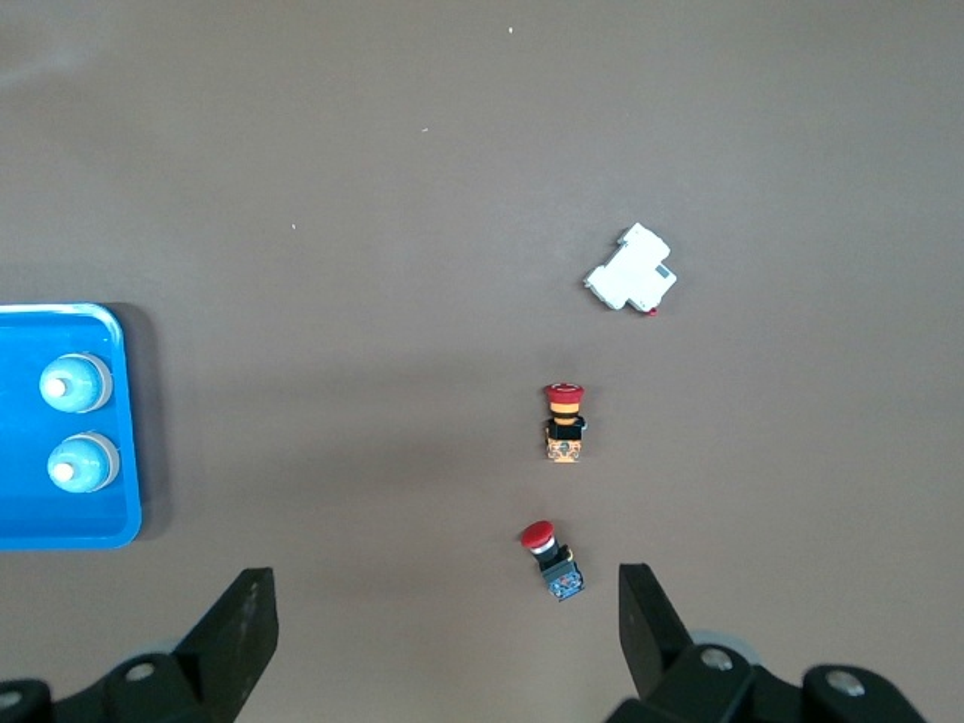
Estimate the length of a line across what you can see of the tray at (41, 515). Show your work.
Actual size ≈ 26.7 cm
Edge pixels: (70, 305), (70, 549)
Apparent size = 549 - 305 = 244 px
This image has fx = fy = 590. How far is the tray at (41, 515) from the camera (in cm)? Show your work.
Depth = focal length * actual size / apparent size = 590 * 26.7 / 244 = 64.6 cm
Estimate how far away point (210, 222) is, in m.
0.607
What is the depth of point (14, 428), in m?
0.642
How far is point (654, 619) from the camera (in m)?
0.119
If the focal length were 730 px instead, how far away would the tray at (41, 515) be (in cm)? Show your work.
Depth = focal length * actual size / apparent size = 730 * 26.7 / 244 = 79.9 cm
